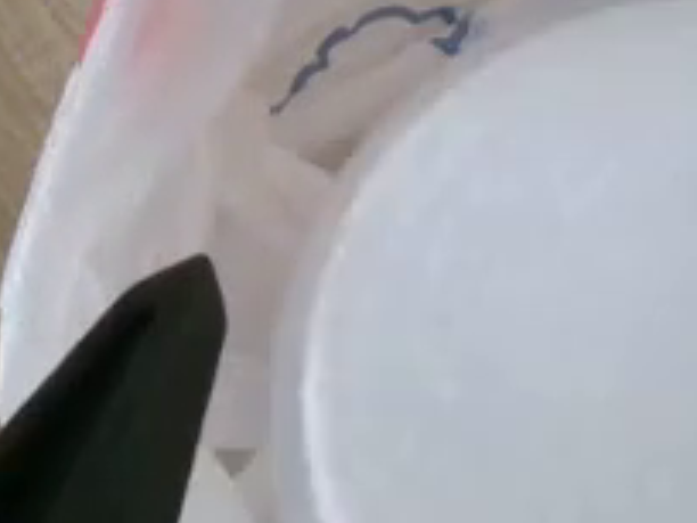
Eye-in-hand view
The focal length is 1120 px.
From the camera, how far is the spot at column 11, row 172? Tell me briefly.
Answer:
The spot at column 11, row 172 has a depth from the camera of 28.9 centimeters.
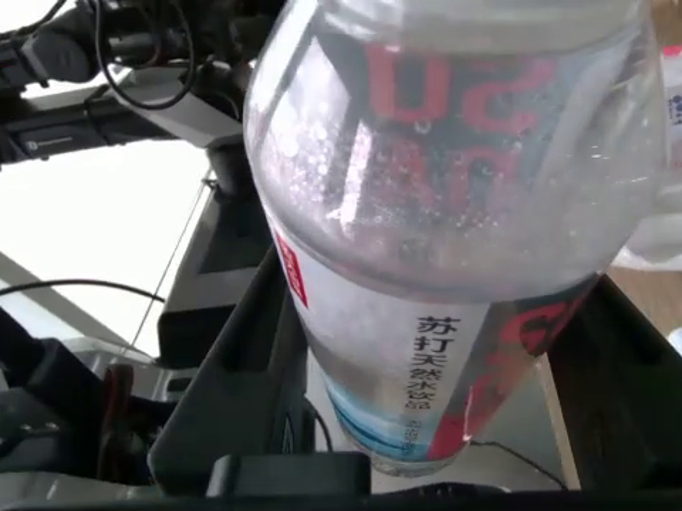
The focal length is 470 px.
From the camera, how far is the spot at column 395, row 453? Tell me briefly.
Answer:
The spot at column 395, row 453 has a depth from the camera of 12.4 centimeters.
